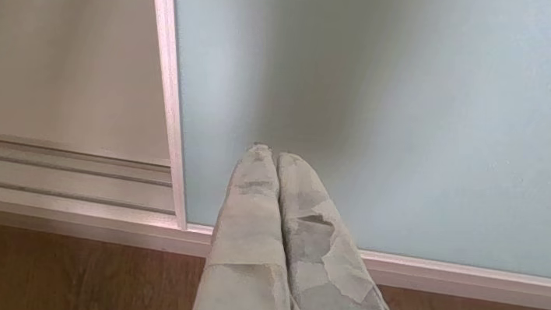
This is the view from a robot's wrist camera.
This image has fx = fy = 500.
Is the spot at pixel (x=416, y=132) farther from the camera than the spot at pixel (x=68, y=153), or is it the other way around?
the spot at pixel (x=68, y=153)

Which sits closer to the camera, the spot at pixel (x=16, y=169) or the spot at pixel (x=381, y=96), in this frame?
the spot at pixel (x=381, y=96)

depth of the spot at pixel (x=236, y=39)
approximately 35.1 cm

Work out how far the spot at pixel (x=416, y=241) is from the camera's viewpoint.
approximately 61.8 cm

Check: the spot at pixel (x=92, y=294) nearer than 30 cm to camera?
no

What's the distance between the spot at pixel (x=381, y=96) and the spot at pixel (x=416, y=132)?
approximately 5.5 cm

